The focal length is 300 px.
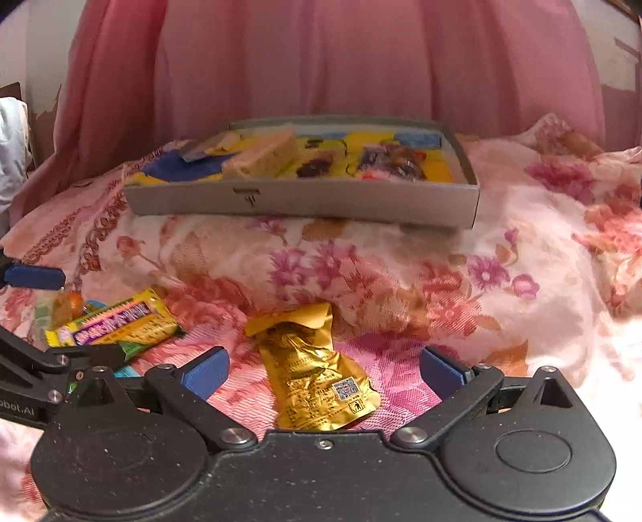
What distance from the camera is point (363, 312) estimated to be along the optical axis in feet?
0.685

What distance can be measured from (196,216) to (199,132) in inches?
16.01

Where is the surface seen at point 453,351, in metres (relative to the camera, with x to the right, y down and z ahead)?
(0.089, 0.052, 0.191)

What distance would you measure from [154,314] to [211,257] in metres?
0.067

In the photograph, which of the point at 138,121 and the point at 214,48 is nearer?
the point at 214,48

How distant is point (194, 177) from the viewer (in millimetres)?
338

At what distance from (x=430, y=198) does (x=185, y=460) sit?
0.211 m

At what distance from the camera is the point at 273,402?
7.06 inches

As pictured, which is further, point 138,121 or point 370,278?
point 138,121

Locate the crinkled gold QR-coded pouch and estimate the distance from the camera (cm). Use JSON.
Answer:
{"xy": [315, 381], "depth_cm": 17.7}

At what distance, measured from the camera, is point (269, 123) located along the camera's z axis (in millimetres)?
433

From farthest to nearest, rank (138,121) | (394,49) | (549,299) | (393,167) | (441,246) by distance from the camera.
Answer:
1. (138,121)
2. (394,49)
3. (393,167)
4. (441,246)
5. (549,299)

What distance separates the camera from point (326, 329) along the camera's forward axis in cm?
20.8

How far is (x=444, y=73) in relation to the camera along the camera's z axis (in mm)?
429

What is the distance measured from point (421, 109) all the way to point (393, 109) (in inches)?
2.11

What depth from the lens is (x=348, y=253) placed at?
0.707ft

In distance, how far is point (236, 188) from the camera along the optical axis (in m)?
0.235

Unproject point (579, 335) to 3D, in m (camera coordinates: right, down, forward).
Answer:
(0.191, 0.044, 0.161)
